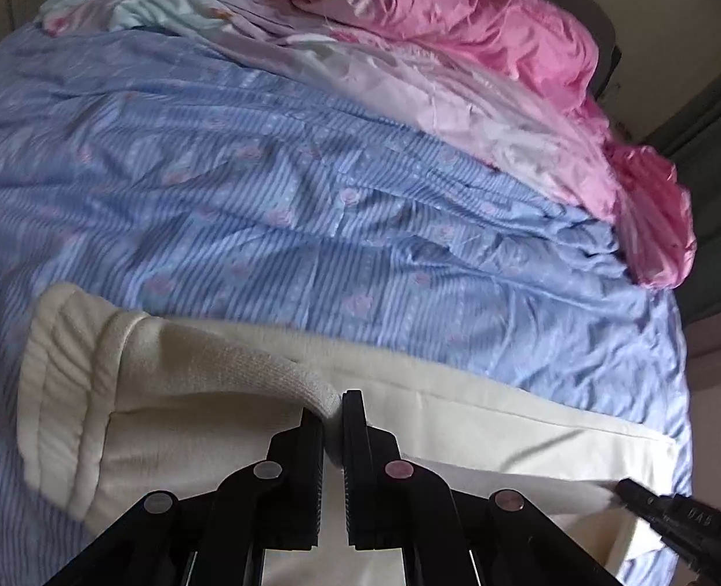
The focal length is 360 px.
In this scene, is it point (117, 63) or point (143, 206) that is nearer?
point (143, 206)

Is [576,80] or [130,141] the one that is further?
[576,80]

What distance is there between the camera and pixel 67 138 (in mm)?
227

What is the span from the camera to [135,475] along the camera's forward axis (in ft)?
0.490

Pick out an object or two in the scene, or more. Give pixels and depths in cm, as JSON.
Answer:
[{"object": "elastic waistband", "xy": [58, 398], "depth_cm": 14.3}]

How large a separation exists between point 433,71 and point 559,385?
439mm

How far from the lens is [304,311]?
28.2cm

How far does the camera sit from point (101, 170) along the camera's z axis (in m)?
0.242

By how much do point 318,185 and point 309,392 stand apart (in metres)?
0.236

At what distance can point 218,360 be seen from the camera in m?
0.114

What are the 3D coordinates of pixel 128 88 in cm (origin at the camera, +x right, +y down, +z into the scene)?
(-24.3, -22.7, 27.8)

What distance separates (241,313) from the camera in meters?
0.263

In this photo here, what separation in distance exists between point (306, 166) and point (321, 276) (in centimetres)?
10.1

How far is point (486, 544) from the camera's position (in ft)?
0.185

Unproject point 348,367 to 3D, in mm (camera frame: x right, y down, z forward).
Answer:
(-9, 56, 266)

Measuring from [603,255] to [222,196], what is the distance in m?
0.613

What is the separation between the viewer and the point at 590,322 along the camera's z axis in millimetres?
438

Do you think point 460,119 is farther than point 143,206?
Yes
